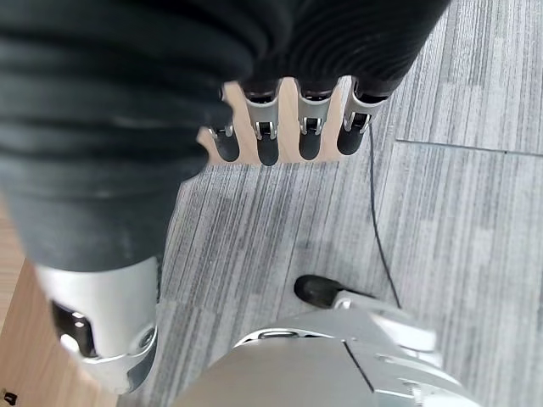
what is distance between the spot at (311, 335) and the spot at (325, 236)
(Unit: centimeters) A rough figure will do. Number only.
Answer: 47
How much is the distance from the spot at (242, 77) to the spot at (511, 115) (centimeters)? A rough figure will do. Number only.
Answer: 77
What distance is the spot at (283, 276) from the camera at (centimeters)? A rough figure will do. Number only.
Answer: 62
I'd like to know the distance between the spot at (249, 352) and the spot at (283, 276). (Unit: centimeters) A rough figure will do. Number only.
Answer: 47
Which one is more distant from the lens: the spot at (285, 64) or the spot at (249, 352)?
Answer: spot at (249, 352)
how much further back is the spot at (511, 115) compared to the spot at (242, 77)
(Unit: centimeters) A rough figure will do. Number only.
Answer: 51
